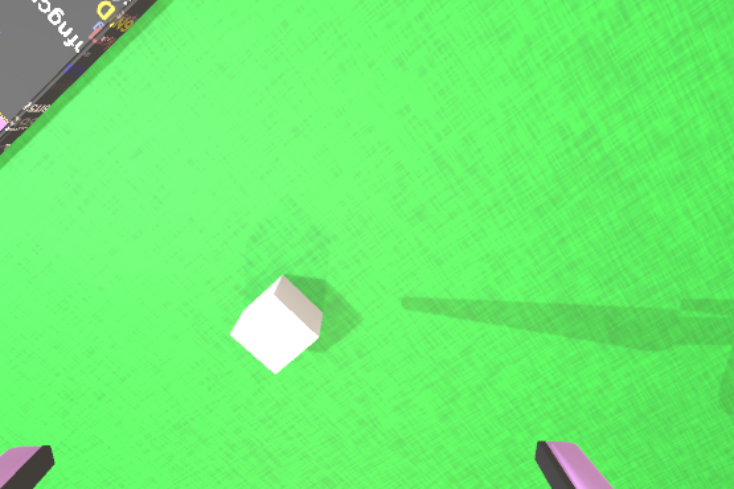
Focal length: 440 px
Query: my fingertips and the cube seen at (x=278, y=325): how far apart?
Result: 8.6 cm
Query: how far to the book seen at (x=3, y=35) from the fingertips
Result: 17.1 cm
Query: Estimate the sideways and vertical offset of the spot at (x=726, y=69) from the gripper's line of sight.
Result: Right by 15.3 cm, up by 8.5 cm
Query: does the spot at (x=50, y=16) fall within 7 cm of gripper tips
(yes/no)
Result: No
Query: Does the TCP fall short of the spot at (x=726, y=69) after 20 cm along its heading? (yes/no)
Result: No
